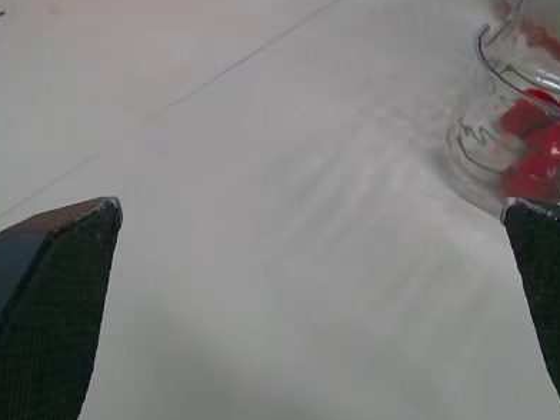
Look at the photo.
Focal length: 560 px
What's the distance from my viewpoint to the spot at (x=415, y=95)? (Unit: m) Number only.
0.356
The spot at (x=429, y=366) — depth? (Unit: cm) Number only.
23.2
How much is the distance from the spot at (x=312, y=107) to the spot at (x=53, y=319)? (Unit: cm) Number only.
28.0
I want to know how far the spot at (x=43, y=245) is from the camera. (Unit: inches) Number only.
2.8
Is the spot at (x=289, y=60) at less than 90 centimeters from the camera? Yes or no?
Yes
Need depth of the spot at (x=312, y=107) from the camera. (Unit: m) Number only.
0.337
